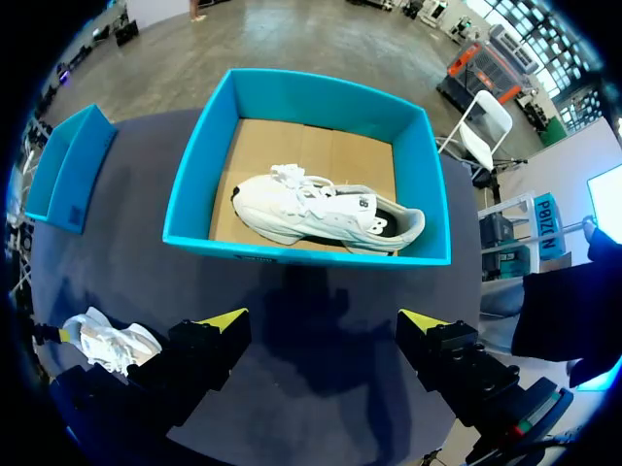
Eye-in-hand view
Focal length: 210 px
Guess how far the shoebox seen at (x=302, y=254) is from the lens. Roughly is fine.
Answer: 21 cm
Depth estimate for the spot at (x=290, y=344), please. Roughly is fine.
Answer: 32 cm
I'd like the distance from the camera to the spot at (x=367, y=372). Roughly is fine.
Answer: 33 cm
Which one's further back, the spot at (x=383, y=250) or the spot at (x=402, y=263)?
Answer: The spot at (x=383, y=250)
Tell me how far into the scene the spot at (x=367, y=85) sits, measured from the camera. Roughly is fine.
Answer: 154 cm
